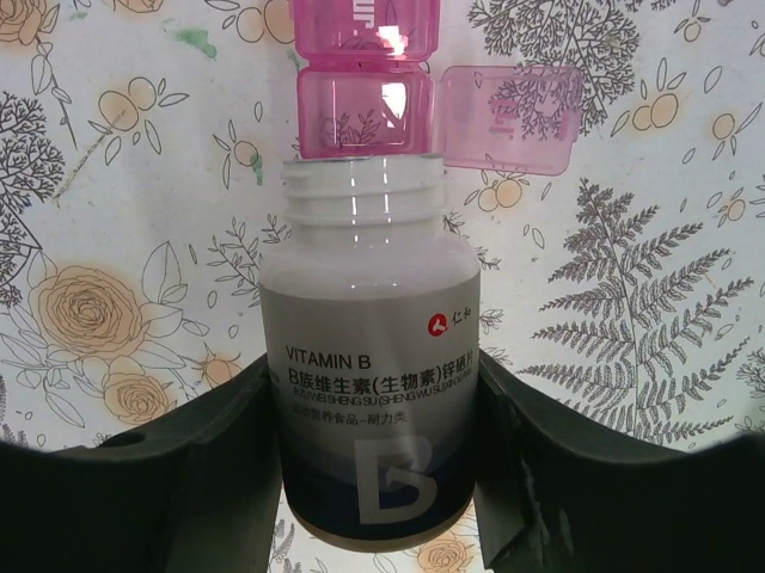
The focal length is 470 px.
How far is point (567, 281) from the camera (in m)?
0.19
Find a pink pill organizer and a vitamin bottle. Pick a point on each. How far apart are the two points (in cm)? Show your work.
Pink pill organizer: at (367, 96), depth ≈ 14.0 cm
Vitamin bottle: at (371, 291), depth ≈ 8.6 cm
Difference across the image ≈ 5.9 cm
Depth difference = 14.0 − 8.6 = 5.4 cm
Total distance = √(difference across the image² + depth difference²) = √(5.9² + 5.4²) = 8.0 cm
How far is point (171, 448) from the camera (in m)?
0.07
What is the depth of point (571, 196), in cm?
17.2
